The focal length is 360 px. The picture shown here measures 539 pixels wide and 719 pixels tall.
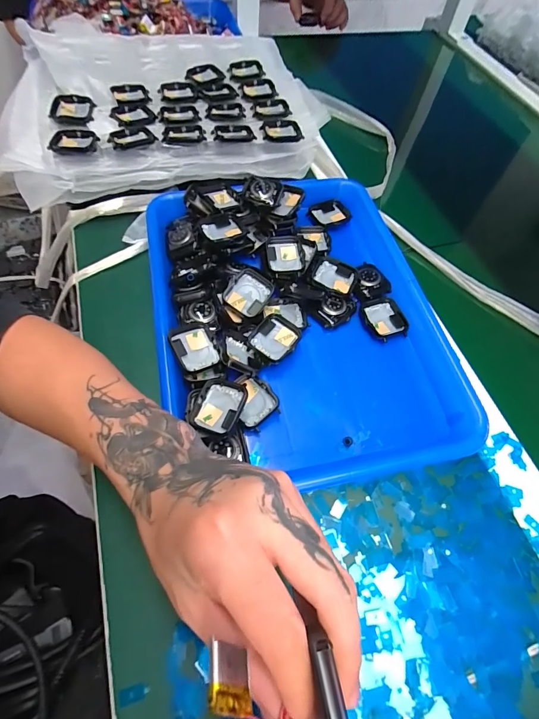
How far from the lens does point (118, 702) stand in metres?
0.218

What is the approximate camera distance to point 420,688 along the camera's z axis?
22.8 centimetres

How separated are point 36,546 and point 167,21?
73.5cm

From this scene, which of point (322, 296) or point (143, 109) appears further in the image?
point (143, 109)

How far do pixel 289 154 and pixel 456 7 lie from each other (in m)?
0.592

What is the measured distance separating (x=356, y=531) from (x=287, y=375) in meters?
0.136

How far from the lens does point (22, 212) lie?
139.1 centimetres

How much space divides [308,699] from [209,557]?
65 millimetres

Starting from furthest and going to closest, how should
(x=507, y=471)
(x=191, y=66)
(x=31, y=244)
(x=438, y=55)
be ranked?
(x=31, y=244) → (x=438, y=55) → (x=191, y=66) → (x=507, y=471)

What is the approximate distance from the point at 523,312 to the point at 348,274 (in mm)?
185

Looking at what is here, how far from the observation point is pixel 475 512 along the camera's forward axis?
0.923ft

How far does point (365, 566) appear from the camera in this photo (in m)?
0.259

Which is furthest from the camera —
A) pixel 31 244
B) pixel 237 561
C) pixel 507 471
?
pixel 31 244

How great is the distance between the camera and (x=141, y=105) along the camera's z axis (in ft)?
1.438

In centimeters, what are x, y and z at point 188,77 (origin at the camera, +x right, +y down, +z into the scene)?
(-10.7, -37.2, 47.8)

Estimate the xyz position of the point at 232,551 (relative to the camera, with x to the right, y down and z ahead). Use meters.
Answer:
(-0.014, 0.071, 0.134)

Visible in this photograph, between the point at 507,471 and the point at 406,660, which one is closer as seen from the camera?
the point at 406,660

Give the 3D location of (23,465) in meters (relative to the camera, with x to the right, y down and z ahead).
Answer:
(-0.610, 0.262, 0.900)

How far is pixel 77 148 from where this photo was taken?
0.390 metres

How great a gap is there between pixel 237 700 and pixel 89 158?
0.472 m

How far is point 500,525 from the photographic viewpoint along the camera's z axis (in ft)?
0.906

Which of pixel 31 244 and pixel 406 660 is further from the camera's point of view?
pixel 31 244

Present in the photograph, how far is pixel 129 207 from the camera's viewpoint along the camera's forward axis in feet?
1.342
